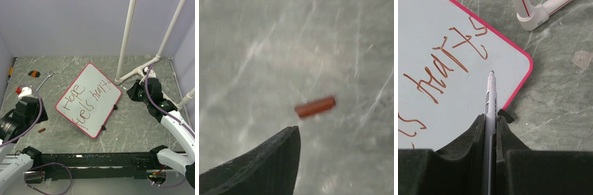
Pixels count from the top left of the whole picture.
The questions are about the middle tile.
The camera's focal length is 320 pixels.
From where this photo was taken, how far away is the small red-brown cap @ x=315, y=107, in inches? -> It's 13.2 in away.
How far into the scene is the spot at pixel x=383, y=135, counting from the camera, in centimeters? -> It's about 33.3 cm away.
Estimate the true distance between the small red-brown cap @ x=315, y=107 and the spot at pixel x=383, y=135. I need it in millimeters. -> Approximately 77 mm.
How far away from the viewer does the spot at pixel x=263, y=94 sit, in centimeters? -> 34.8 cm from the camera.
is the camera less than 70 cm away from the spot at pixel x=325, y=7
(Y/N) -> Y
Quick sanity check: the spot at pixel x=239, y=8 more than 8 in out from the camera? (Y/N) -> Y
